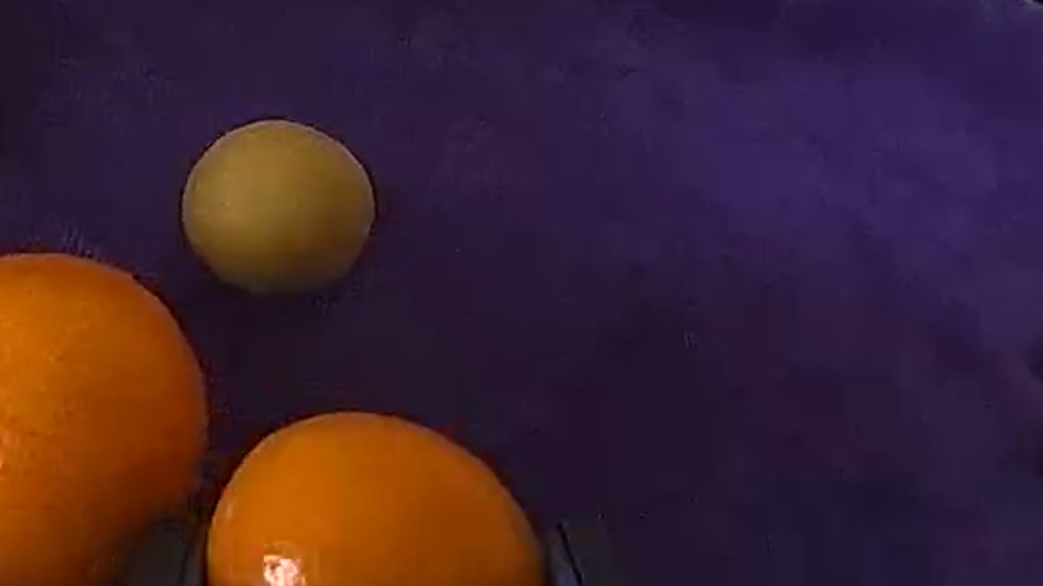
The small greenish-brown round fruit less wide than 5 cm?
Yes.
Which of the small greenish-brown round fruit and the purple towel is at the greater distance from the camera?
The purple towel.
Kindly provide the distance between the mandarin at [375, 561] and the small greenish-brown round fruit at [281, 206]. I need it in cm.
About 7.1 cm.
